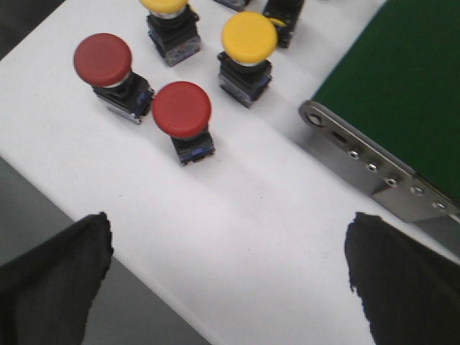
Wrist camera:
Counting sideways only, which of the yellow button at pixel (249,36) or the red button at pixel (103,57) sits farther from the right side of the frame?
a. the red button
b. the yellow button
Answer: a
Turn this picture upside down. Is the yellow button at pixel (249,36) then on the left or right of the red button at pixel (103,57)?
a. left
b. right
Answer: a
